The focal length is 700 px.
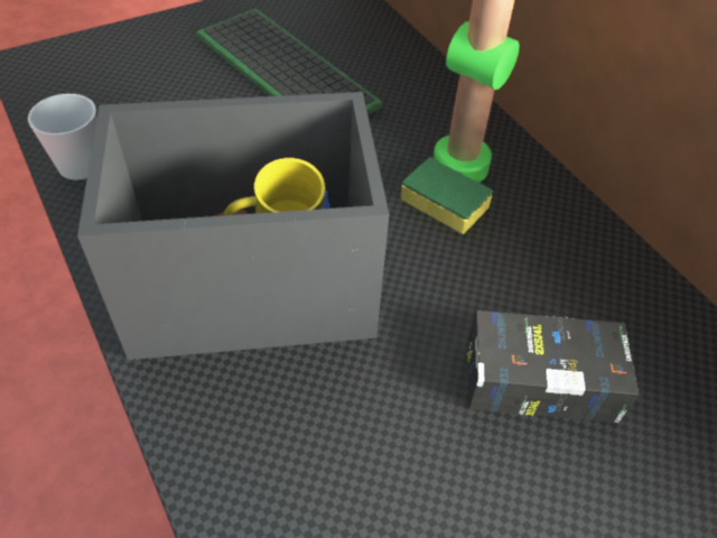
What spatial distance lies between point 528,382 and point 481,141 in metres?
0.399

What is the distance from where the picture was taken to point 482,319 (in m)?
0.808

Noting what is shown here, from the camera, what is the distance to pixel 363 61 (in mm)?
1239

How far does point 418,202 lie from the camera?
999mm

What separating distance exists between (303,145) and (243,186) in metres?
0.100

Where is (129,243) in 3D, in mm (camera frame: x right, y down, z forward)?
(-223, -25, 681)

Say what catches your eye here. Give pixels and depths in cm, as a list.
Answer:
- sponge (446, 194): 98.3 cm
- keyboard (278, 58): 120.5 cm
- cup (71, 144): 96.2 cm
- box (550, 367): 77.1 cm

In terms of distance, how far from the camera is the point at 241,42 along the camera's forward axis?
4.046 feet

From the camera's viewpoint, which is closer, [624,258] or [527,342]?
[527,342]

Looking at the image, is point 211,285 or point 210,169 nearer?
point 211,285

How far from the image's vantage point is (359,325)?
841 millimetres

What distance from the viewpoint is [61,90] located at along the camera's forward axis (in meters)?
1.155

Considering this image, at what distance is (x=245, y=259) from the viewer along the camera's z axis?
72.1cm

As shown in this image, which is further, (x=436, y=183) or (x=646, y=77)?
(x=436, y=183)

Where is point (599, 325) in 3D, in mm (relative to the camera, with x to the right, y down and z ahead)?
(280, 66, 809)

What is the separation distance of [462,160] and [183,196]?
0.404 metres

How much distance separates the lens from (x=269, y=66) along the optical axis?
1.190 metres

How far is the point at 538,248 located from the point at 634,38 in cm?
29.3
